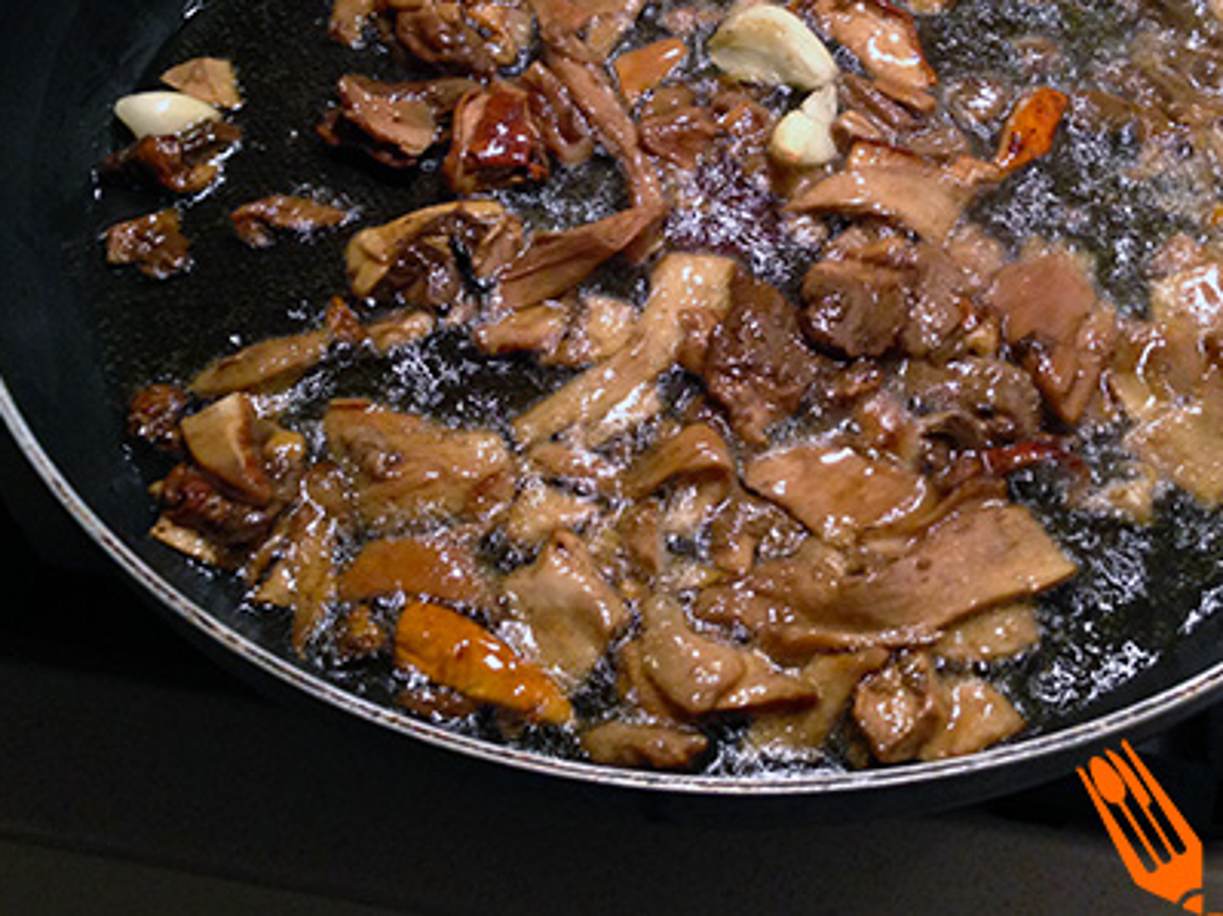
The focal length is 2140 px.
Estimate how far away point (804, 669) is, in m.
0.409
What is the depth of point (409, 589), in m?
0.415
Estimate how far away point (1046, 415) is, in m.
0.439
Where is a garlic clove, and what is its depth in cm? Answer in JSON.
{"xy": [770, 50], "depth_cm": 48.2}
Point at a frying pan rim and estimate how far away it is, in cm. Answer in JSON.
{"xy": [688, 779], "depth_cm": 36.1}
